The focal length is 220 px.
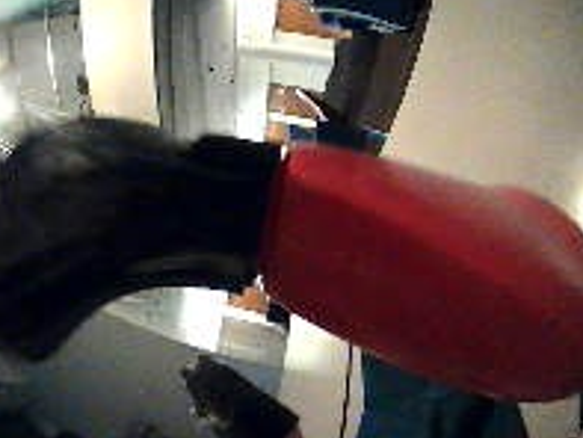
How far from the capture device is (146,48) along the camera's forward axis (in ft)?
6.982

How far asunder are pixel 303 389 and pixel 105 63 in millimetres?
4347

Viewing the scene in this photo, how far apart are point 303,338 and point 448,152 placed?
85.0cm

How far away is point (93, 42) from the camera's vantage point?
6.341 feet

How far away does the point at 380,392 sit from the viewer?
25.8 centimetres

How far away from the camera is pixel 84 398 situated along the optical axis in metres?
1.267

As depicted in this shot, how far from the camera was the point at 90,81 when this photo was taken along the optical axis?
2.376 m

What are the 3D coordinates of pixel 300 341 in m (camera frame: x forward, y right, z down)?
(0.905, 0.051, 0.530)

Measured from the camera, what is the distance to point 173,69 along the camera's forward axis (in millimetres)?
2740

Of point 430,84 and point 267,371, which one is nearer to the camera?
point 430,84

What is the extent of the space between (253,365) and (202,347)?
52.5cm

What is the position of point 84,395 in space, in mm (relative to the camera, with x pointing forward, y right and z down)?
(1285, -2083, 1895)

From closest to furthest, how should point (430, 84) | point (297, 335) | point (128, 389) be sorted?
point (430, 84) → point (297, 335) → point (128, 389)

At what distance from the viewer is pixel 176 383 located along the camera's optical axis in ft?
5.381

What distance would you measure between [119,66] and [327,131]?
3.205m

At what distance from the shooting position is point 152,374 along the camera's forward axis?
63.96 inches

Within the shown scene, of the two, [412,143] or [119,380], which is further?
[119,380]

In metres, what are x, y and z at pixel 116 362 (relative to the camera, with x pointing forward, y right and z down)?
(1.581, -1.707, 1.480)

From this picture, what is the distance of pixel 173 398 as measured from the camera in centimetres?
155.8

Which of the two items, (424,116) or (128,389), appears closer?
(424,116)

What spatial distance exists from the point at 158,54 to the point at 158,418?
14.352 ft

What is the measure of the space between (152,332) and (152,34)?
3675 mm

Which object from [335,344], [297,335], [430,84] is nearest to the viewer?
[430,84]
